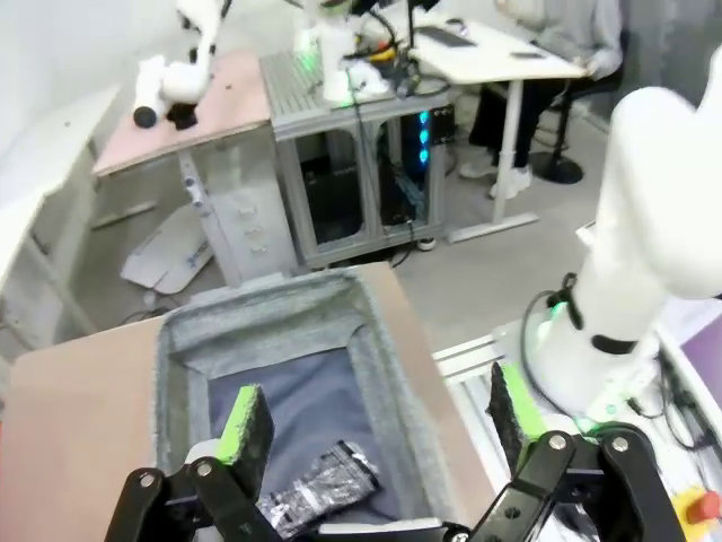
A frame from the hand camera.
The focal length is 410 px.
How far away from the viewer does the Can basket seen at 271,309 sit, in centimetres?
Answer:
41.5 centimetres
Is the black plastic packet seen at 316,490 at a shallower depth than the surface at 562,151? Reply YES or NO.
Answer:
YES
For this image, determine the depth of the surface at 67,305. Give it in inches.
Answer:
52.2 inches
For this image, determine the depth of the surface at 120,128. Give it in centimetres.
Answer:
128.7 centimetres
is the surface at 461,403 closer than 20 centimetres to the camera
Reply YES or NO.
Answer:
NO
